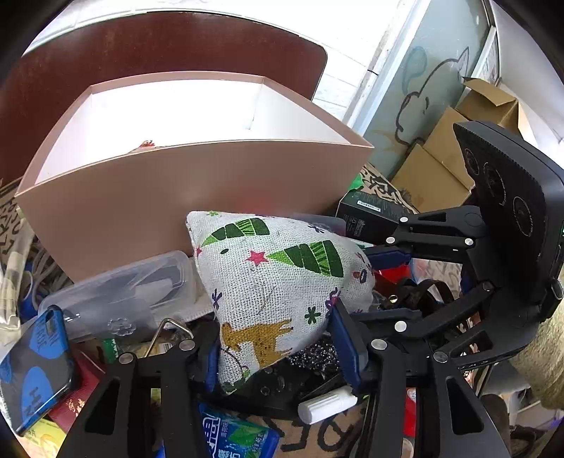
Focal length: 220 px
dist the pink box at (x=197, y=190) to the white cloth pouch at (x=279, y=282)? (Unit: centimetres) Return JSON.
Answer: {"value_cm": 8.1}
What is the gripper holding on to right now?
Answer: A white cloth pouch printed with green shapes, stars and a tan animal is between the gripper's fingers.
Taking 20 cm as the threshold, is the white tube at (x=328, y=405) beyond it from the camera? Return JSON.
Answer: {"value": false}
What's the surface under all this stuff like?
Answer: The clutter is lying on a tan surface with a dark pattern, like a printed cloth or rug.
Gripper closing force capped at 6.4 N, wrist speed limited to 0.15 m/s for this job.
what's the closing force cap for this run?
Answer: The gripper closing force is capped at 6.4 N.
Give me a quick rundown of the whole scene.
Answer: A black robot gripper is at a cluttered spot, with a printed white fabric item at its fingers. A big open box with a white interior sits behind it, and a clear plastic container, a blue and black item and assorted small things are scattered around. Brown cardboard is visible in the background on the right.
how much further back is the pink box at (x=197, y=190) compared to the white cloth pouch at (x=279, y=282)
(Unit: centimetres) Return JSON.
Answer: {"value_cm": 3.6}
